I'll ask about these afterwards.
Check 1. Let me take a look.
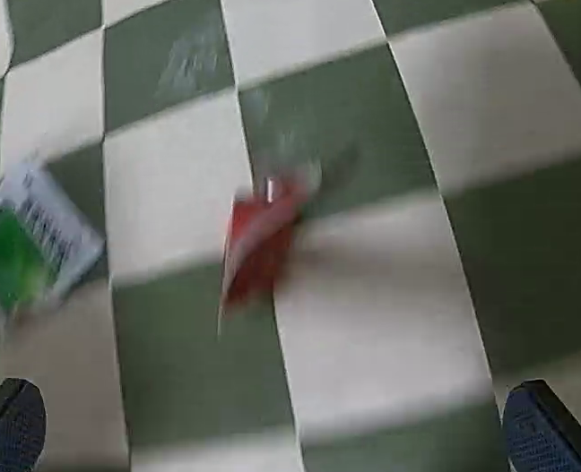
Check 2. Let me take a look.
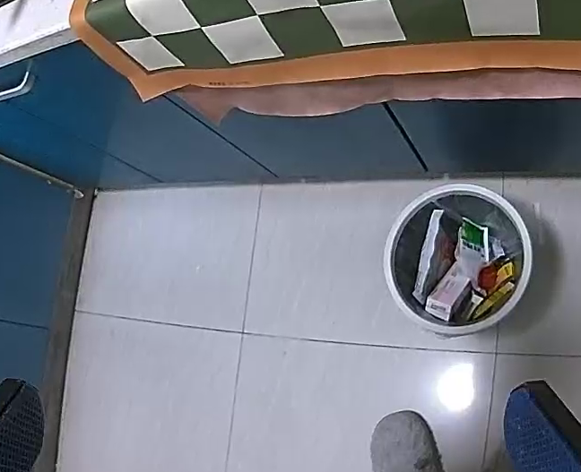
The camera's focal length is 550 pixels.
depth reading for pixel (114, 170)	132.7 cm
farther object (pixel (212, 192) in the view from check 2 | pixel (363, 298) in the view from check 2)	pixel (212, 192) in the view from check 2
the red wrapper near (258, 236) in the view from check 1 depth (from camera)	21.3 cm
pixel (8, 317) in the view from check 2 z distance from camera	129.7 cm
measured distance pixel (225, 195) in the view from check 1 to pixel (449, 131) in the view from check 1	9.6 cm
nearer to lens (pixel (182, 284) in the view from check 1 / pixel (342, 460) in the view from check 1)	pixel (342, 460) in the view from check 1
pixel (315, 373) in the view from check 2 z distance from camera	118.6 cm
